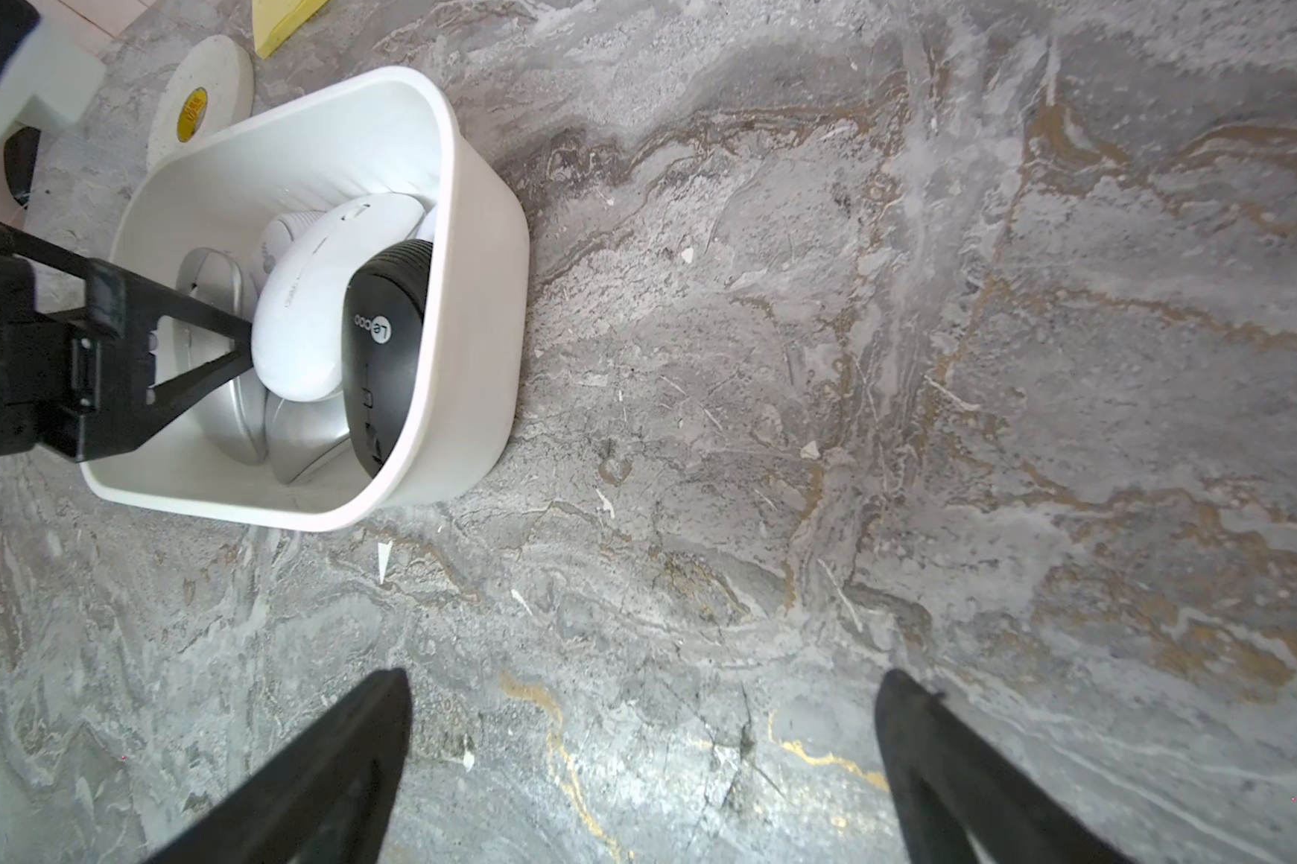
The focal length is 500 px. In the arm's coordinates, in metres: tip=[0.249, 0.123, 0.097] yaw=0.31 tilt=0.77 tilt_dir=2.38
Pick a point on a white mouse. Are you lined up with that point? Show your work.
White mouse: at (300, 303)
Where the gripper would land, going straight down: (752, 615)
Error right in the picture: about -0.176 m
Error up in the picture: about 0.113 m
Picture right, in the arm's axes = (cos(yaw), sin(yaw)) = (cos(0.31), sin(0.31)) = (0.952, 0.305)
Picture up, in the arm's axes = (-sin(yaw), cos(yaw)) = (-0.305, 0.952)
Move = error right * picture right + error up * picture up = -0.176 * (0.952, 0.305) + 0.113 * (-0.305, 0.952) = (-0.202, 0.054) m
Goal = tip + move = (0.249, 0.123) + (-0.202, 0.054) = (0.047, 0.177) m
Distance to move = sqrt((-0.202)^2 + 0.054^2) = 0.209 m
Lined up (within 0.02 m)? 0.209 >= 0.02, so no
